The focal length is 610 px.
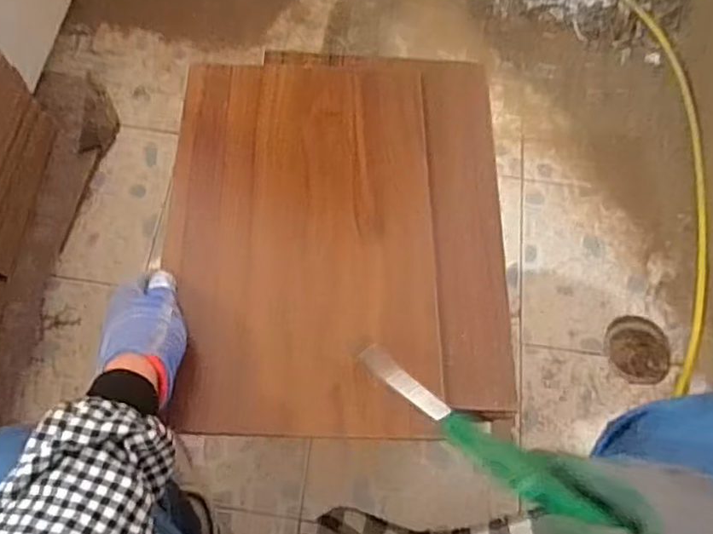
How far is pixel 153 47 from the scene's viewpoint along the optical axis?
1202 millimetres

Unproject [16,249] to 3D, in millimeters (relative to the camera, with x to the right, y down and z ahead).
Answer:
(-477, -25, 832)

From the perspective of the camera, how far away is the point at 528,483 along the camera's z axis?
0.36 m

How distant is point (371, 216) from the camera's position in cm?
57.9

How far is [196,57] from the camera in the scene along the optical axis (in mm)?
1190

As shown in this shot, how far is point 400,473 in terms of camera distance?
0.88 m

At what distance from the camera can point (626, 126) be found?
1.19 meters

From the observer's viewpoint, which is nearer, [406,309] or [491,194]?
[406,309]

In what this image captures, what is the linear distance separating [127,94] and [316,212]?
733 millimetres

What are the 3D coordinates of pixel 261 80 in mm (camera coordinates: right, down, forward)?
(-101, -197, 644)

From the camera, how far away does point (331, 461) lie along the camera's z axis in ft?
2.92

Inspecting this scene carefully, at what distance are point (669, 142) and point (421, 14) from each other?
54.0 centimetres

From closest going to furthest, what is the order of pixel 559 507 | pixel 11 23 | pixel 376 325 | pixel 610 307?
pixel 559 507 → pixel 376 325 → pixel 11 23 → pixel 610 307

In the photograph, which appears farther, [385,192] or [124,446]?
[385,192]

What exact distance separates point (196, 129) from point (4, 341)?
444 millimetres

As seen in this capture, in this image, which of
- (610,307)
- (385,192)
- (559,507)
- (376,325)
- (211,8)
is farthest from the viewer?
(211,8)

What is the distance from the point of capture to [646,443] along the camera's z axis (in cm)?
52.1

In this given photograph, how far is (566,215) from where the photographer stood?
43.63 inches

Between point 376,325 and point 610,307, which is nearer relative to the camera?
point 376,325

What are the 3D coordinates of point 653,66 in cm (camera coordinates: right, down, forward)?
(56.9, -38.7, 122.5)

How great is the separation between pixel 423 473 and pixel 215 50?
2.863 ft

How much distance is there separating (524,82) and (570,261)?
1.256 ft

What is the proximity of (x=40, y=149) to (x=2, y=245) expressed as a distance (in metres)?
0.15
